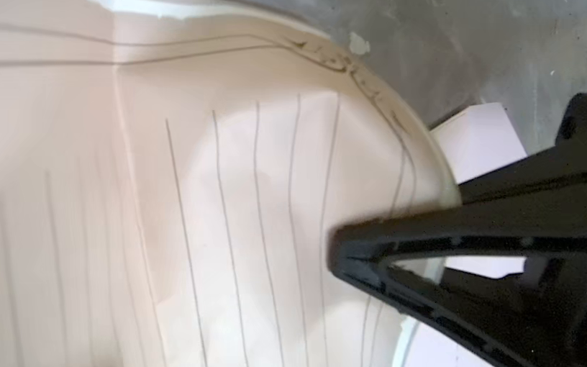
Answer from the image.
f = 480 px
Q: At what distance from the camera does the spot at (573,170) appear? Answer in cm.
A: Maybe 16.6 cm.
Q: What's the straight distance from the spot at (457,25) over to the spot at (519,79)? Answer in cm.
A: The distance is about 9.6 cm.
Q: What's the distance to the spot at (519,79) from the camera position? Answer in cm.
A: The depth is 35.5 cm.
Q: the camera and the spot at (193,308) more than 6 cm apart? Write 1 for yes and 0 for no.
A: 1
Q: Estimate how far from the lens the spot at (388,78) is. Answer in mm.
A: Its depth is about 218 mm.
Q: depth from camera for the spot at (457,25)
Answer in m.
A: Depth: 0.276 m.
